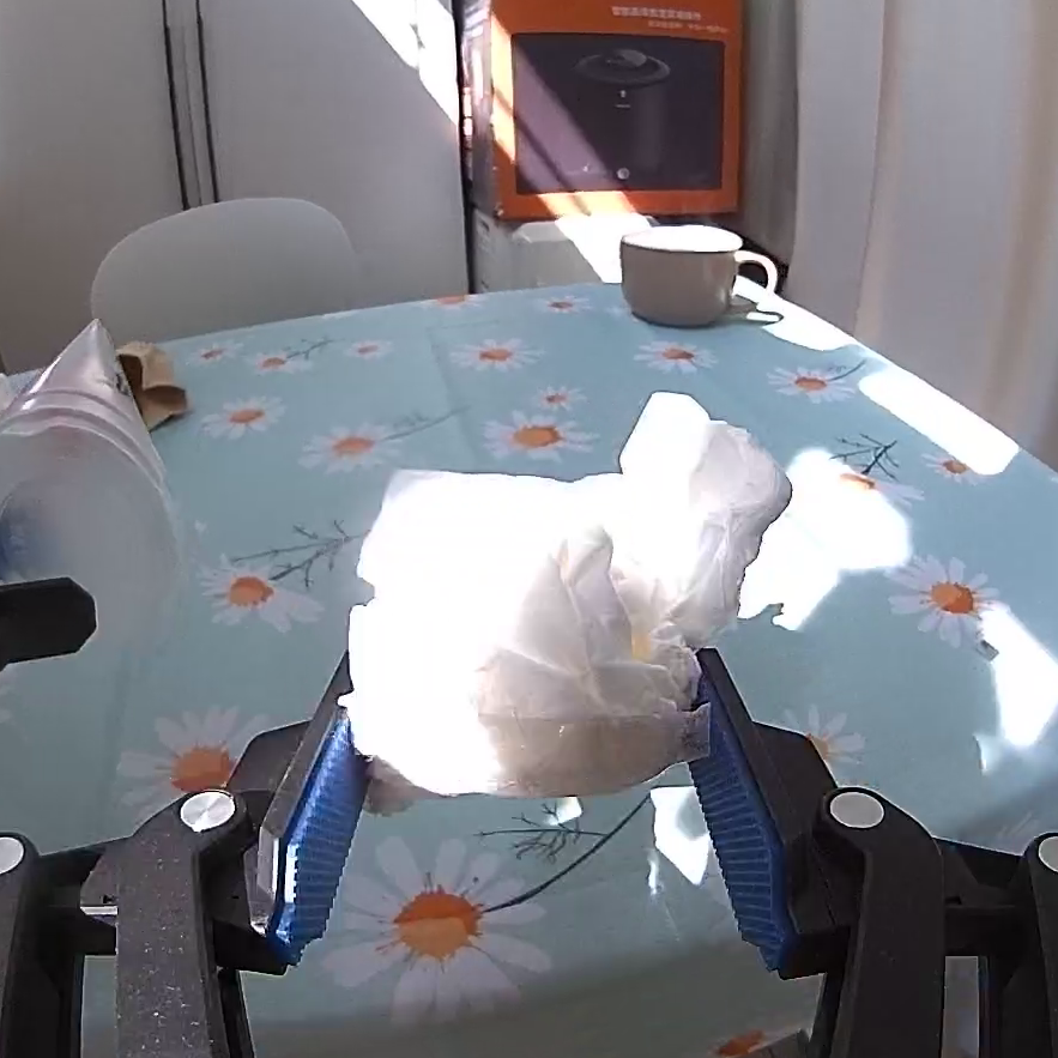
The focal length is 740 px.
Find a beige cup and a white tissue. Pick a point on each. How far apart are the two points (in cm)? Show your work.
Beige cup: pixel (678, 272), depth ≈ 54.7 cm
White tissue: pixel (532, 629), depth ≈ 9.7 cm
Offset in the image plane ≈ 22.3 cm
Depth offset = 54.7 - 9.7 = 45.0 cm
Straight-line distance = sqrt(offset in the image plane^2 + depth offset^2) = sqrt(22.3^2 + 45.0^2) = 50.2 cm
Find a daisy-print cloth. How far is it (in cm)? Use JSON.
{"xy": [978, 646], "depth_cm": 25.2}
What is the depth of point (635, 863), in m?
0.19
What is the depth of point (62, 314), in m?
1.23
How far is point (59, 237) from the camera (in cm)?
116.0
